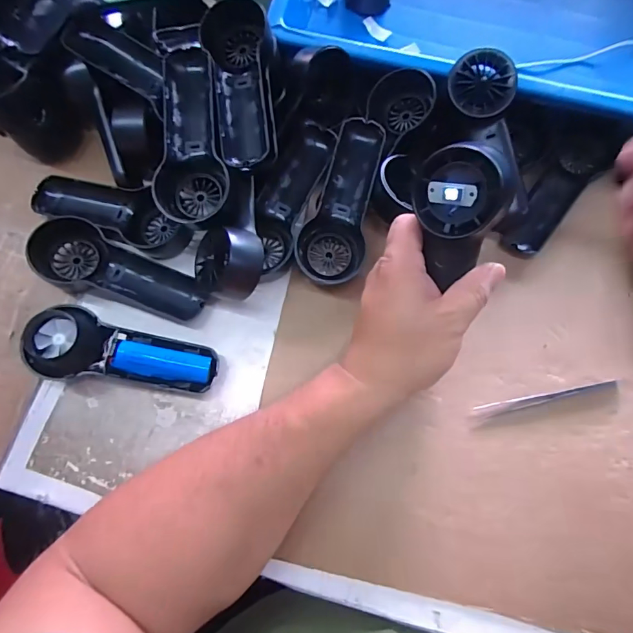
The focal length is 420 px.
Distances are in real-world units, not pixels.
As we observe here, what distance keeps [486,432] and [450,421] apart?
0.030m

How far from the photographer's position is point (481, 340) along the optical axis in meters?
0.378

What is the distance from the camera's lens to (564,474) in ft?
1.114

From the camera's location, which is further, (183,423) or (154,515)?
(183,423)

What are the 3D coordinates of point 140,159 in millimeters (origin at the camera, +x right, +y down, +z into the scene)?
(-158, -141, 379)

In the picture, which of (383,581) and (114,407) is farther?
(114,407)

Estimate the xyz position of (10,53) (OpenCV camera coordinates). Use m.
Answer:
(-0.274, -0.235, 0.378)

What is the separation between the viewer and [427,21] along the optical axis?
492 mm

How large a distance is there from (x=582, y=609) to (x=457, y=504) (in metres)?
0.111

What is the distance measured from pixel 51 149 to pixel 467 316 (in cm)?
41.7

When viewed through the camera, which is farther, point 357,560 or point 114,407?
point 114,407

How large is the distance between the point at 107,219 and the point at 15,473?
0.741ft

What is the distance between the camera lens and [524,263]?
0.388 metres

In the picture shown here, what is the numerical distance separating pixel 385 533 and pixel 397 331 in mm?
166

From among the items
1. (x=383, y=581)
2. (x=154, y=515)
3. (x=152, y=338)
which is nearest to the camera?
(x=154, y=515)

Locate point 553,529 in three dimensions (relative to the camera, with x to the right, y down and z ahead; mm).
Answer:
(185, 166, 329)

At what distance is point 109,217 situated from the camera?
0.391 m

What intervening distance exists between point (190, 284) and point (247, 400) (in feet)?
0.371

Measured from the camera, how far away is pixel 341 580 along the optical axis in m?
0.317

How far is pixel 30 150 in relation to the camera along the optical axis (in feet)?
1.318

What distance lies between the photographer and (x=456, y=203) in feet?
0.887

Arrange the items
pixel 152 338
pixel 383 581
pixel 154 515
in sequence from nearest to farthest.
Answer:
pixel 154 515, pixel 383 581, pixel 152 338

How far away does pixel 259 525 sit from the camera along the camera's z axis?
27.4cm
